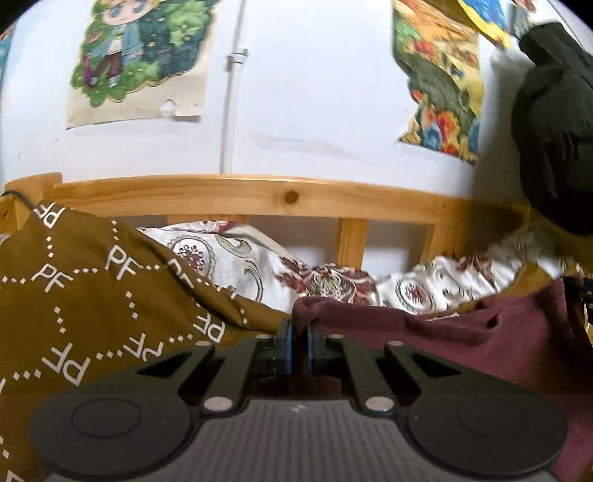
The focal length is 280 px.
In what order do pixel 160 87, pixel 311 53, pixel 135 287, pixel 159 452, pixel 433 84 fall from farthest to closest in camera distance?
pixel 433 84
pixel 311 53
pixel 160 87
pixel 135 287
pixel 159 452

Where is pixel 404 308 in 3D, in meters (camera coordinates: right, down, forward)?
(0.150, 0.073, 0.369)

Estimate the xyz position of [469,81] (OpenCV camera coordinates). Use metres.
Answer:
(0.381, -0.394, 0.435)

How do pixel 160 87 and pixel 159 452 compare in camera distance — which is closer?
pixel 159 452

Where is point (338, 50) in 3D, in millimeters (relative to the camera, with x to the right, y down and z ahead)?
(67, -360, 377)

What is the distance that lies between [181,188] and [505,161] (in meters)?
0.746

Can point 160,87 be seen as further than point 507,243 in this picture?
No

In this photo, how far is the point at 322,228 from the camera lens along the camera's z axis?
1.435ft

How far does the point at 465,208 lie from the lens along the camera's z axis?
1.536 feet

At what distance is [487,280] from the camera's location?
0.394 meters

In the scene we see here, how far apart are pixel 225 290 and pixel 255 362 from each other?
0.185 meters

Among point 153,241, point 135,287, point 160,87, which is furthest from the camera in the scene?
point 160,87

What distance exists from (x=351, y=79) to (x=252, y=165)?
233 mm

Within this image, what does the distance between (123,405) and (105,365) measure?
5.56 inches

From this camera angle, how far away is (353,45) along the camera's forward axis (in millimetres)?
377

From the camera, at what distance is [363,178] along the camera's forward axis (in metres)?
0.470

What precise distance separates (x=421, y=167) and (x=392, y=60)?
22.2 centimetres

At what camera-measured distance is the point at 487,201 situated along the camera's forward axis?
0.510 meters

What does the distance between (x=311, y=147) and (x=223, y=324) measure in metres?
0.319

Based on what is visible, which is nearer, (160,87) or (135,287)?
(135,287)

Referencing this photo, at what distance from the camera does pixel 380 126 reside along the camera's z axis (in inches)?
17.50

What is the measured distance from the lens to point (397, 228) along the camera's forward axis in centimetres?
47.9

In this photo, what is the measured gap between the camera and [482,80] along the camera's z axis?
17.40 inches
